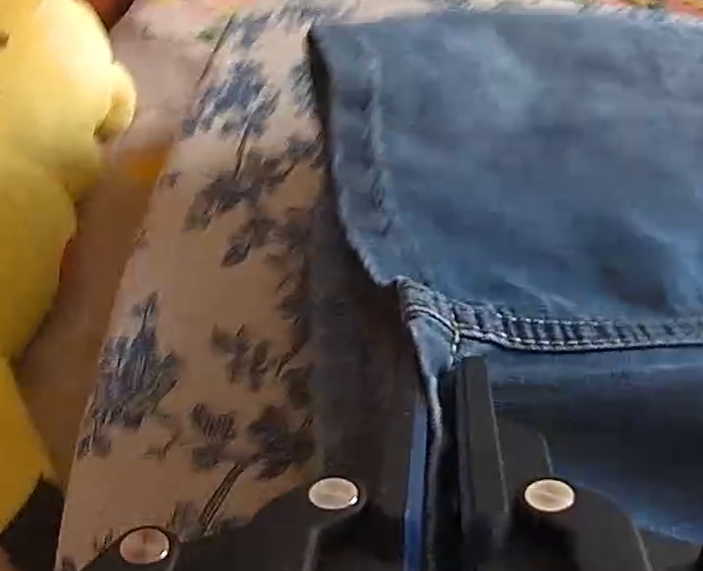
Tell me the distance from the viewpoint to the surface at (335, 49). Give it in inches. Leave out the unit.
8.3

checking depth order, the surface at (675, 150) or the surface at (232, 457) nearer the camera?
surface at (232, 457)

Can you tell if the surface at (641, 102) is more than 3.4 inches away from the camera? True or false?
true

